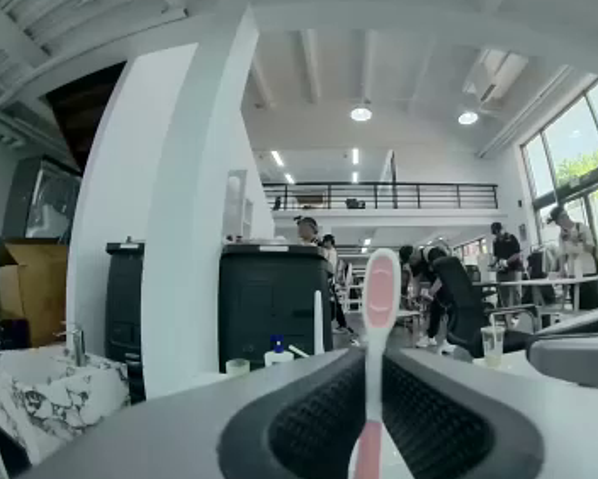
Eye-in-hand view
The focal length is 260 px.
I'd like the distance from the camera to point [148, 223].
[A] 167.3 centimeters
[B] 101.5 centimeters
[B] 101.5 centimeters
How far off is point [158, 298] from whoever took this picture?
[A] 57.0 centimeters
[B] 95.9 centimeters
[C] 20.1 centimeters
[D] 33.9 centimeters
[B] 95.9 centimeters
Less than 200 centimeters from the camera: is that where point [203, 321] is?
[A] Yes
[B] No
[A] Yes
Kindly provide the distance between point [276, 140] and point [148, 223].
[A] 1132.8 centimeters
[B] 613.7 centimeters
[B] 613.7 centimeters
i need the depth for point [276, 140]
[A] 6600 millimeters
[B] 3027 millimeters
[A] 6600 millimeters
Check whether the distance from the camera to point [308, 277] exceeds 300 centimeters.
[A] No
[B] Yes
[A] No
